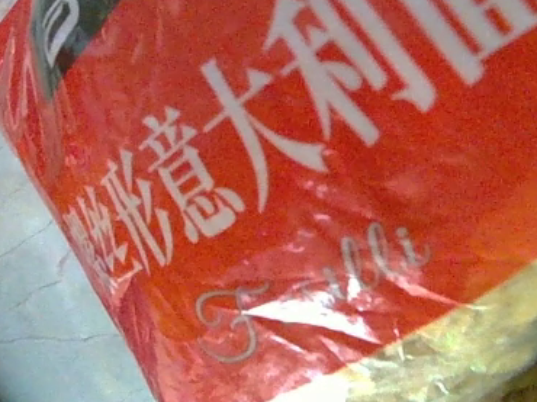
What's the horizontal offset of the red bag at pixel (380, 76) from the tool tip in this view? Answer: right by 0.010 m
